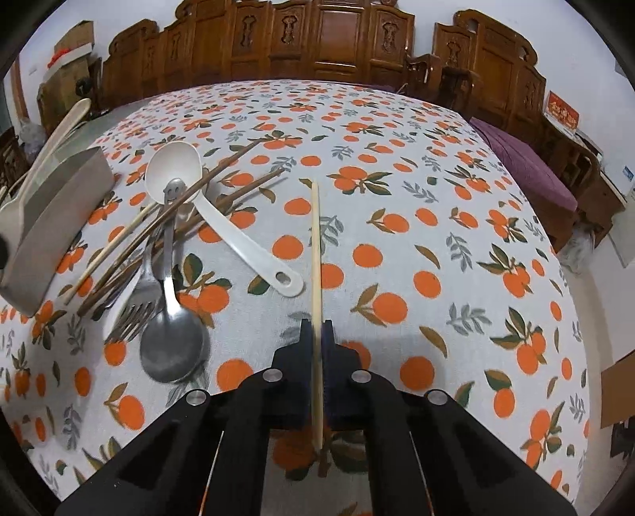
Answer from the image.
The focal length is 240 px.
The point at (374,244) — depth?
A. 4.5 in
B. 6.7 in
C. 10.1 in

B

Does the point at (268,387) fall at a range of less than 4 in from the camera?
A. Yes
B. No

A

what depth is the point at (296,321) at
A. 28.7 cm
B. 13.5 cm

B

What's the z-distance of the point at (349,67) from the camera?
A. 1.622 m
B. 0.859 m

B

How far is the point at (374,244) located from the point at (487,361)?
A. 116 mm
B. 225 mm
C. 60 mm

A

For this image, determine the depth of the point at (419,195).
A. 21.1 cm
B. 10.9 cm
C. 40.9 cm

A

